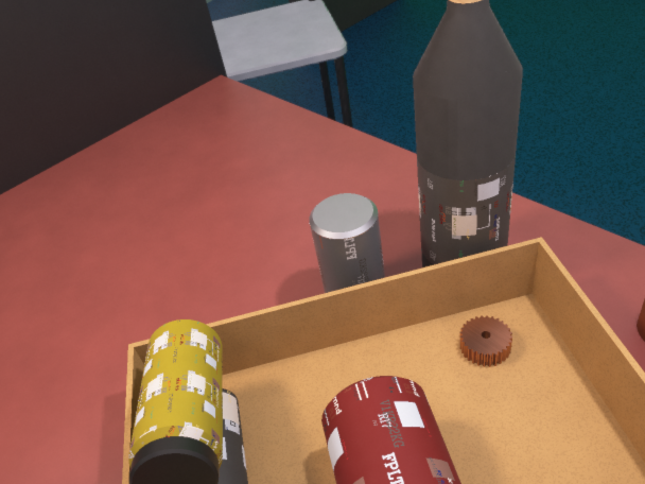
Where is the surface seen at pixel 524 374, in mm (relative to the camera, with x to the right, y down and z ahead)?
(184, 121, 539)

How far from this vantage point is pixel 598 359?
498 mm

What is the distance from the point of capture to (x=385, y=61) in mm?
2560

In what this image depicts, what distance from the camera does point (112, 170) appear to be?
0.92 meters

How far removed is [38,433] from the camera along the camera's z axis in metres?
0.57

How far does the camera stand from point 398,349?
22.85 inches

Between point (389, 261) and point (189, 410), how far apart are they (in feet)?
1.09

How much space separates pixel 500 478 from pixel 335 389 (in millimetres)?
164

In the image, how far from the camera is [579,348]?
52.9 centimetres

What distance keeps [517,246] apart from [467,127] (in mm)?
141

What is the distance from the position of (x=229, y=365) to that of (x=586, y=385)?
13.01 inches

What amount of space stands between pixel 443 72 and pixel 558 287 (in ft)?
0.73

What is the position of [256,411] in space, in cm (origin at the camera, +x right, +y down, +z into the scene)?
(-6.2, 15.9, 55.2)

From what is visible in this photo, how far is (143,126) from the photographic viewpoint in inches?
39.57

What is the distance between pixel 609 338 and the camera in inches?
18.59

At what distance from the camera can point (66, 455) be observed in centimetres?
55.0

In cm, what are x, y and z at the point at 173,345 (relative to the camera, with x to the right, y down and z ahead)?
(-11.9, 8.3, 47.0)
